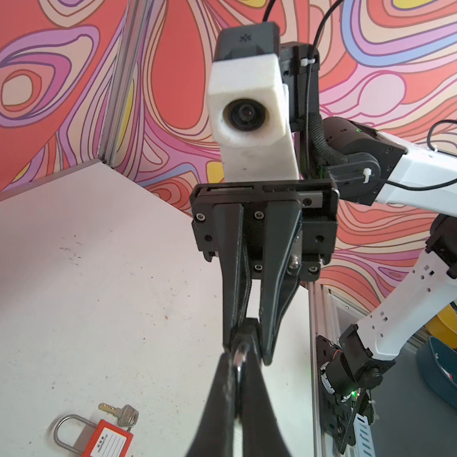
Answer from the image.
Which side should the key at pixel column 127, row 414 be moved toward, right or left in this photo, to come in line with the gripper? right
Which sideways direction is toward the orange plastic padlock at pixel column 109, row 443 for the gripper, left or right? left
